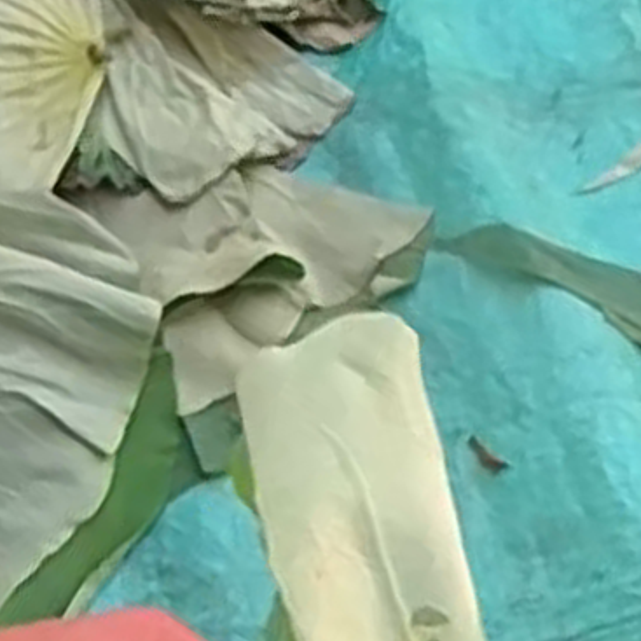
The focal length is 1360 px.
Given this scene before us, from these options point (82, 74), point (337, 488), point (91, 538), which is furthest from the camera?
point (82, 74)

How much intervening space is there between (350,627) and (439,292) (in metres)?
0.61

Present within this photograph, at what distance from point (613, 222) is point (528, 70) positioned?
155mm

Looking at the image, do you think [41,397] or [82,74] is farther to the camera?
[82,74]

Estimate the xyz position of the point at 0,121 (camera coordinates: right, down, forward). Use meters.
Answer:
(-0.232, -0.145, 0.982)

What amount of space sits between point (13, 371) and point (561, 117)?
0.46m

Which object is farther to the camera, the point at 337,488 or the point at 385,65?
the point at 385,65

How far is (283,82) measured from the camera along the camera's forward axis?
1.07 metres

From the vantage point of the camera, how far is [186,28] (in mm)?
1061

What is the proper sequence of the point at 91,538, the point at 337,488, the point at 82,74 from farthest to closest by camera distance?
the point at 82,74
the point at 91,538
the point at 337,488

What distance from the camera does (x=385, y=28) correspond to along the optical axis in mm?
1086

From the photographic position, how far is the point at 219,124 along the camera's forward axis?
3.363 ft

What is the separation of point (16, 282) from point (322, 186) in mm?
251

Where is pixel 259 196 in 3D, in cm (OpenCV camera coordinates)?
(-4.6, -9.4, 102.6)

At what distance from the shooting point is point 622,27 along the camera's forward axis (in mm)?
1097

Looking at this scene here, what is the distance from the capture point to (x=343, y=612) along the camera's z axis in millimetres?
369

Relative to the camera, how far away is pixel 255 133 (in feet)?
3.41

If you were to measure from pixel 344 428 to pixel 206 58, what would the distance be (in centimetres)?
71.1

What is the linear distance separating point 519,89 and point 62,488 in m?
0.47

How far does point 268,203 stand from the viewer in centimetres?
102.2

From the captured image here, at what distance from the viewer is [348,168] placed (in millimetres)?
1038

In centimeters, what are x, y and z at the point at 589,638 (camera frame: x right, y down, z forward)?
(16.3, 19.0, 84.5)
